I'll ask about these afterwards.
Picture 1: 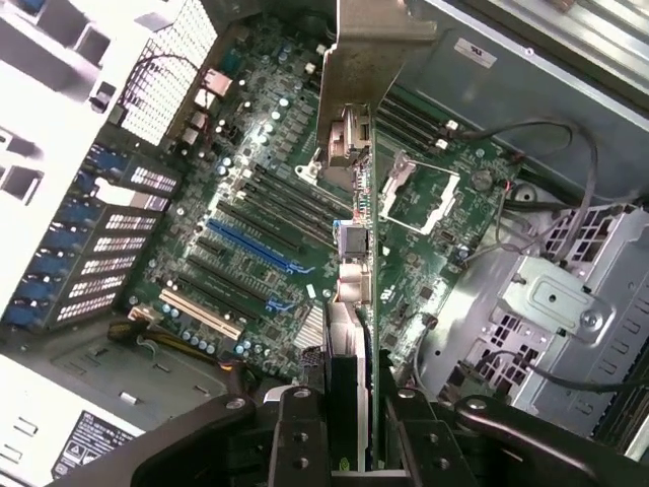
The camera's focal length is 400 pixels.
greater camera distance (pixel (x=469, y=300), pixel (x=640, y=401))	pixel (x=469, y=300)
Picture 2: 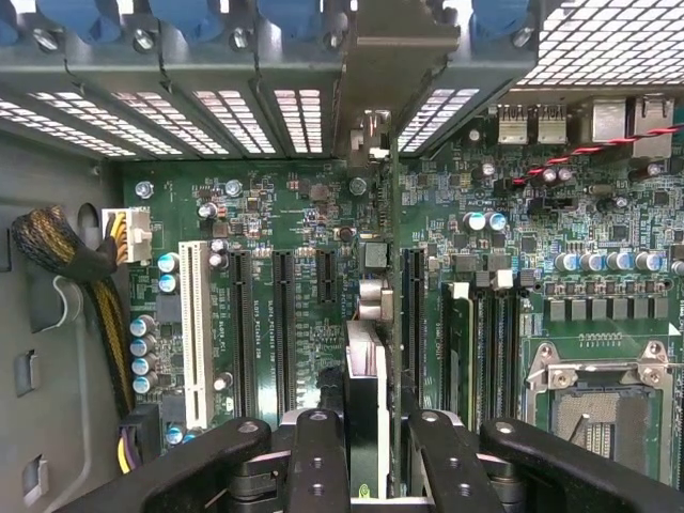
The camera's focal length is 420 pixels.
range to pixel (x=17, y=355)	13.8 centimetres
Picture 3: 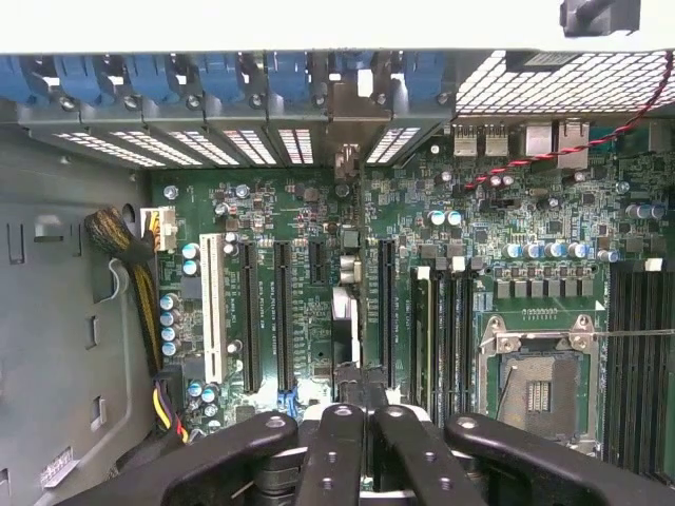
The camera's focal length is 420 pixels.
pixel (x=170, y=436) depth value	20.0 centimetres
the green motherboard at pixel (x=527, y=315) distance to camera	25.4 centimetres
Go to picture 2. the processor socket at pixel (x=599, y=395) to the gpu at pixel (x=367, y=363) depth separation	8.5 centimetres
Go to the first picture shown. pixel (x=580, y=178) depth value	37.1 centimetres
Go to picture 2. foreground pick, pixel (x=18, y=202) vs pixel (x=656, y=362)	pixel (x=18, y=202)
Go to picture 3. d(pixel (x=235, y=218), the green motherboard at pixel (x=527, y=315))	18.6 centimetres
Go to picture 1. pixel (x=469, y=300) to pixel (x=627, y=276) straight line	13.7 centimetres
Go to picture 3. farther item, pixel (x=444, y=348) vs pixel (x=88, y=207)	pixel (x=444, y=348)
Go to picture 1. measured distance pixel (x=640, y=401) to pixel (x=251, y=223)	36.0 centimetres
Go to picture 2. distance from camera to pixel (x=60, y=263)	13.3 centimetres
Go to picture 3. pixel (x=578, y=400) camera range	25.8 centimetres
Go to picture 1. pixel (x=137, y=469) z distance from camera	7.5 centimetres
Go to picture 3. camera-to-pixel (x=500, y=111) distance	20.4 centimetres
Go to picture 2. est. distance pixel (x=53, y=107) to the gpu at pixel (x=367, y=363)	11.2 centimetres
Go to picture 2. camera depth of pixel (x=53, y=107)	11.3 centimetres
